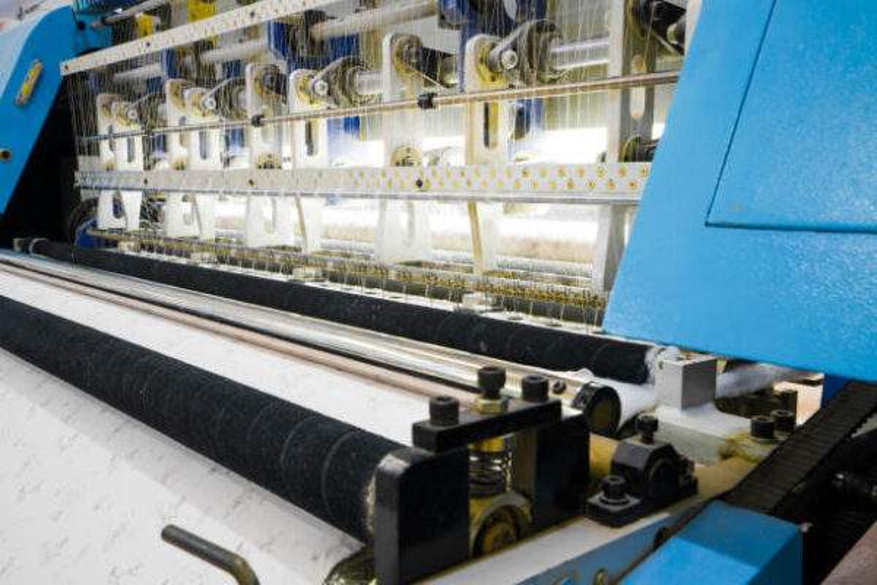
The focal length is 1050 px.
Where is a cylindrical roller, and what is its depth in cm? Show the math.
Position in the image: (386, 315)
Endpoints: (31, 244), (645, 367)
Apparent size = sqrt((645 - 31)**2 + (367 - 244)**2) = 626 px
Actual size ~ 181.3 cm
Distance from the camera = focal length * actual size / apparent size = 1050 * 181.3 / 626 = 304.1 cm
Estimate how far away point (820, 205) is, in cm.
191.1
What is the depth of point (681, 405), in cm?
255.7
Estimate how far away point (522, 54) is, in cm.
356.6
